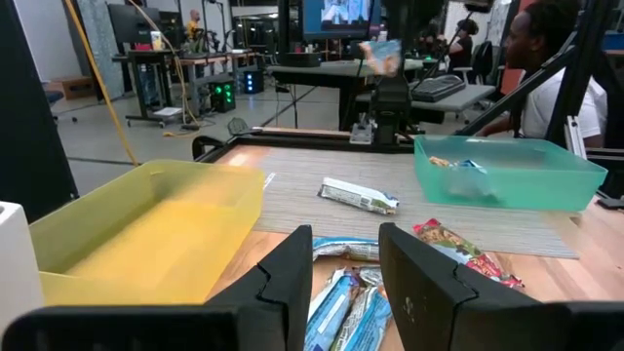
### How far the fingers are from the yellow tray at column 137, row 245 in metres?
It's 0.375 metres.

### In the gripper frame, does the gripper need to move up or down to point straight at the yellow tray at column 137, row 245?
You'd move down.

